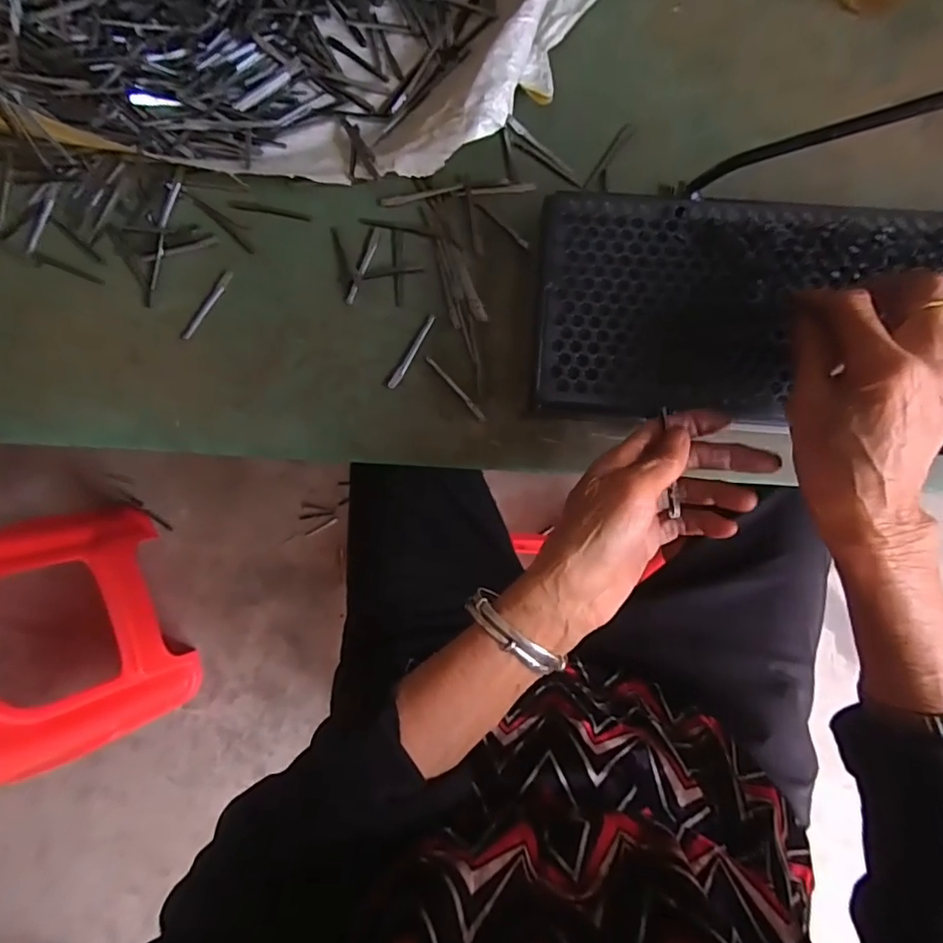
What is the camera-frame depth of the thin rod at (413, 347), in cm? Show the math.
Edge pixels: (434, 315), (388, 389)
Real span across the line of sight: about 7.0 cm
Apparent span = sqrt((434 - 388)^2 + (389 - 315)^2) = 87 px
Focal length: about 540 px
Distance = focal length * real span / apparent span = 540 * 7.0 / 87 = 43.4 cm
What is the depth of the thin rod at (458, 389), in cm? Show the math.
Edge pixels: (427, 356), (484, 421)
Real span across the line of sight: about 6.9 cm
Apparent span = sqrt((484 - 427)^2 + (421 - 356)^2) = 86 px
Distance = focal length * real span / apparent span = 540 * 6.9 / 86 = 43.3 cm
